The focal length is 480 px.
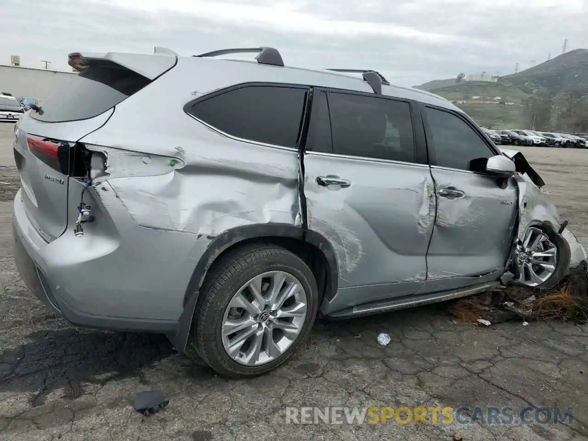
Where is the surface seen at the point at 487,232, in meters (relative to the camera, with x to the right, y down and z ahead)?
(1.52, 0.09, 3.76)

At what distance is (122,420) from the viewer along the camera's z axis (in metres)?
2.41

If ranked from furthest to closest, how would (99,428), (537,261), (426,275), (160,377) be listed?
(537,261), (426,275), (160,377), (99,428)

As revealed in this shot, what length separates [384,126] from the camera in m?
3.28

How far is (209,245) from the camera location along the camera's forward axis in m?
2.47

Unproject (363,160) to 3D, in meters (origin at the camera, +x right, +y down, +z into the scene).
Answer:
(0.44, -0.39, 3.05)

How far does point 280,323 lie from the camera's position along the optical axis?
2.84m

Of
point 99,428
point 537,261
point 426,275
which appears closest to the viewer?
point 99,428

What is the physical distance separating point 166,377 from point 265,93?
178cm

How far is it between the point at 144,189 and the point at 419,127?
6.73ft

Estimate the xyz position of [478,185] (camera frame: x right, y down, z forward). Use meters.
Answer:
(1.42, -0.27, 3.67)

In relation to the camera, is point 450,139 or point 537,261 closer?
point 450,139

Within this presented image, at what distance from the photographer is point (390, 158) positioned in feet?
10.6

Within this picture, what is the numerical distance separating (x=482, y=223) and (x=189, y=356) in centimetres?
237

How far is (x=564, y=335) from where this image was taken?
378cm

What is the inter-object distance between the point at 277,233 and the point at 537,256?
9.66 feet

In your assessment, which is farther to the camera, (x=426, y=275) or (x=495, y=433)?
(x=426, y=275)

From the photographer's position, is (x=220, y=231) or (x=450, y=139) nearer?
(x=220, y=231)

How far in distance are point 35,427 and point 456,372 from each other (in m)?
2.42

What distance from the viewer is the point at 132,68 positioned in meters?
2.54

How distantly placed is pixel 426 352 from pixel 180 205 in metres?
2.05

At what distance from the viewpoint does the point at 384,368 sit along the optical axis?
3.09 metres

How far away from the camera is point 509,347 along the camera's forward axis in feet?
11.5
